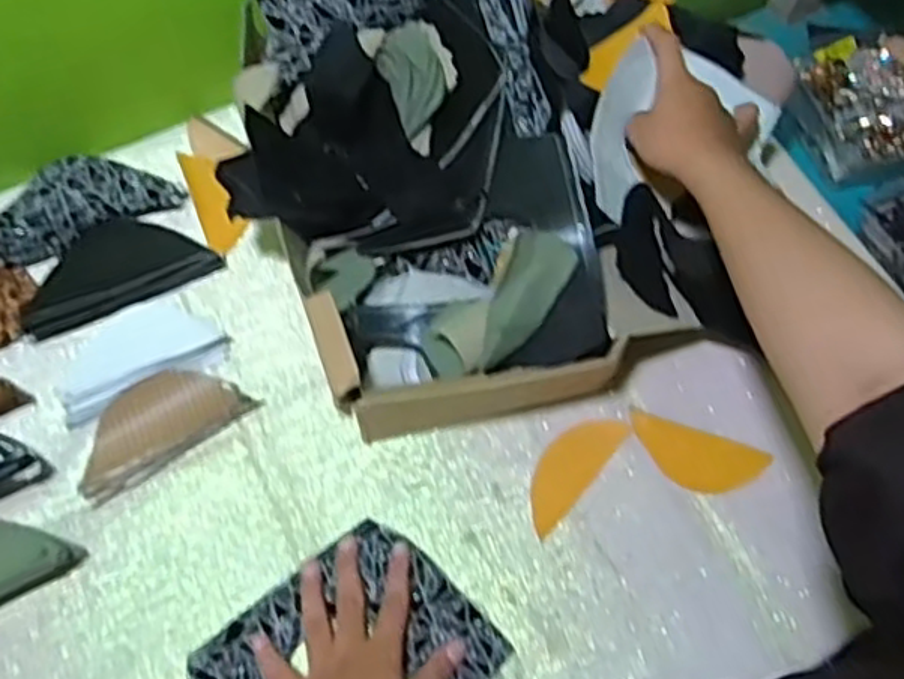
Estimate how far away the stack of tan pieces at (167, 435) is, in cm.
64.5
